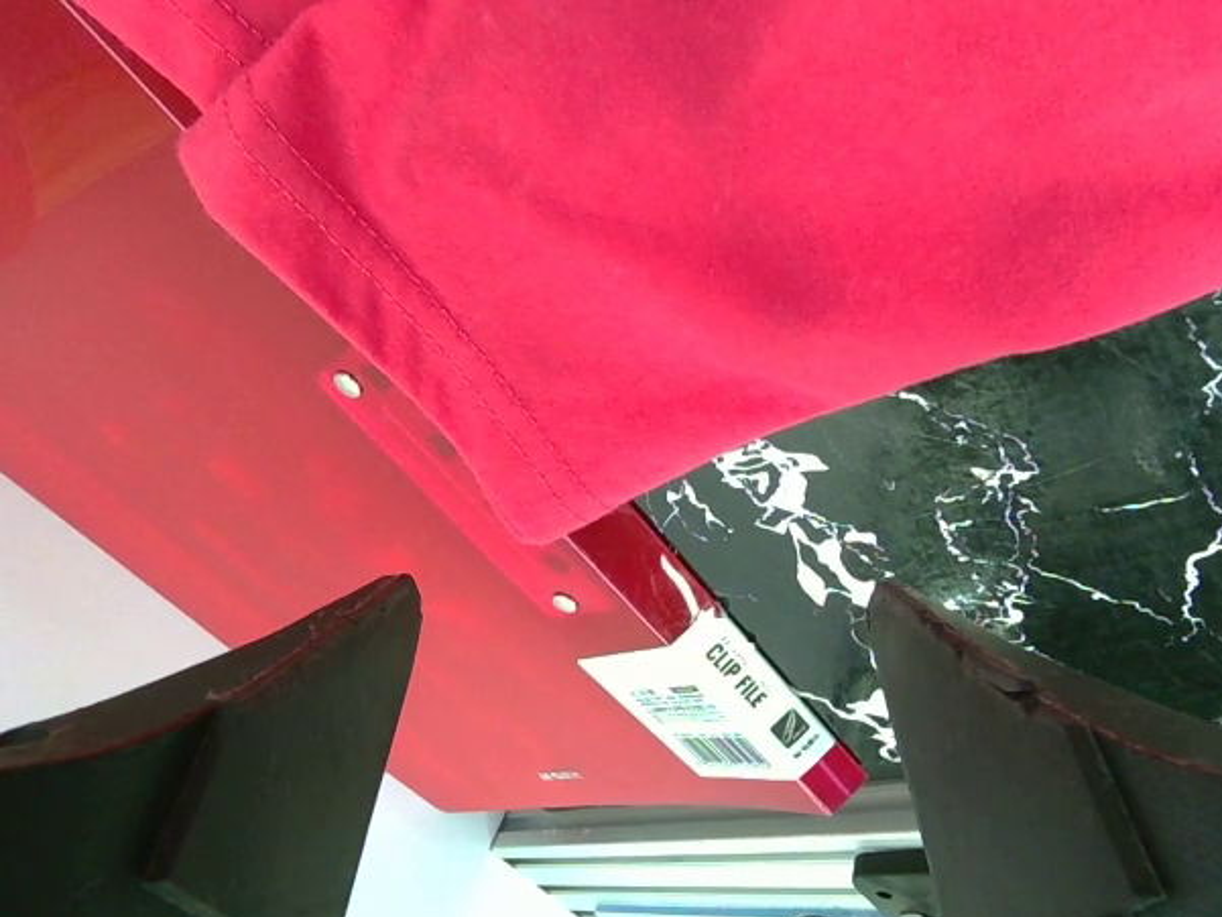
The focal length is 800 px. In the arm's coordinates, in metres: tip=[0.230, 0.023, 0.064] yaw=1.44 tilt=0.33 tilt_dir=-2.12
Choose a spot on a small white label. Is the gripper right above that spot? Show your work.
Small white label: pixel (706, 692)
Spot straight below the gripper: (706, 452)
Offset right in the picture ≈ 0.006 m
Offset up in the picture ≈ -0.092 m
Picture right, in the arm's axes = (cos(yaw), sin(yaw)) = (cos(1.44), sin(1.44)) = (0.130, 0.991)
Picture up, in the arm's axes = (-sin(yaw), cos(yaw)) = (-0.991, 0.130)
Move = offset right × picture right + offset up × picture up = 0.006 × (0.130, 0.991) + (-0.092) × (-0.991, 0.130) = (0.092, -0.006) m
Target = tip + move = (0.230, 0.023) + (0.092, -0.006) = (0.322, 0.017) m
Length of the move = √(0.092² + (-0.006)²) = 0.092 m
Lined up (within 0.02 m)? 0.092 ≥ 0.02, so no
